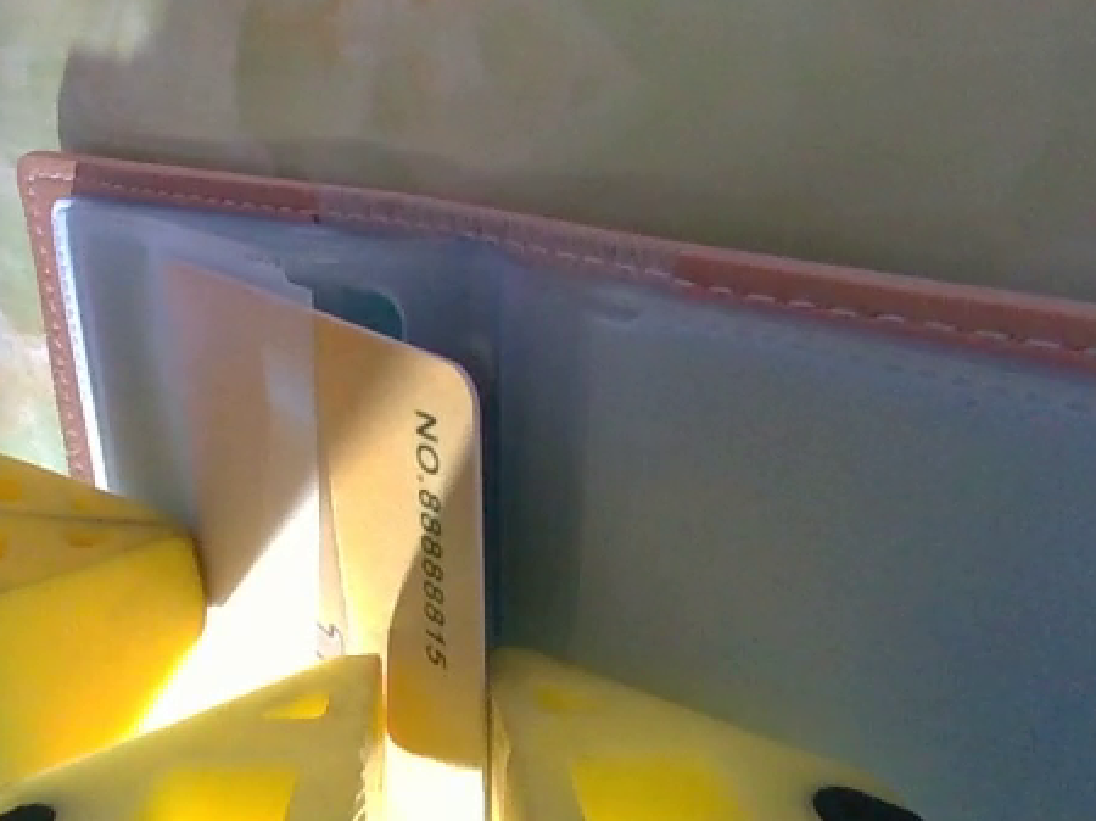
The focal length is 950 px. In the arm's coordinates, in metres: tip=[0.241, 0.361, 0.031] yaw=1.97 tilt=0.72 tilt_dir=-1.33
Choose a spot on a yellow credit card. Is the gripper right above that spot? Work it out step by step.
Yellow credit card: pixel (420, 520)
Where the gripper would land: (443, 687)
Offset right in the image: about -0.002 m
Offset up in the image: about 0.018 m
Image right, in the arm's axes = (cos(yaw), sin(yaw)) = (cos(1.97), sin(1.97)) = (-0.389, 0.921)
Image up, in the arm's axes = (-sin(yaw), cos(yaw)) = (-0.921, -0.389)
Move = offset right * image right + offset up * image up = -0.002 * (-0.389, 0.921) + 0.018 * (-0.921, -0.389) = (-0.016, -0.009) m
Target = tip + move = (0.241, 0.361) + (-0.016, -0.009) = (0.225, 0.352) m
Length of the move = sqrt((-0.016)^2 + (-0.009)^2) = 0.018 m
Lined up (within 0.02 m)? 0.018 < 0.02, so yes
